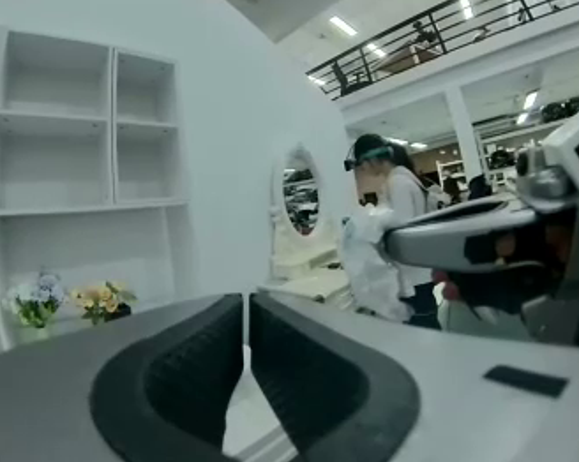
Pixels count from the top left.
- Which is closer to where the photo was taken from, the surface at (472, 138) or the surface at (253, 316)?
= surface at (253, 316)
- Say which is more distant from the camera: the surface at (135, 129) or the surface at (214, 311).
= surface at (135, 129)
- Is the gap between the camera and the surface at (355, 342) smaller than 100 mm?
= yes
- Determine whether the surface at (177, 117) or the surface at (39, 212) is closer to the camera.
= surface at (39, 212)
- Give me the direct distance from the surface at (39, 212) to the surface at (135, 129). Give it in millimeters. Number only.
= 483
- Please give distance of the surface at (253, 316) from the surface at (355, 342). Give it in millimeters. Number only.
= 47
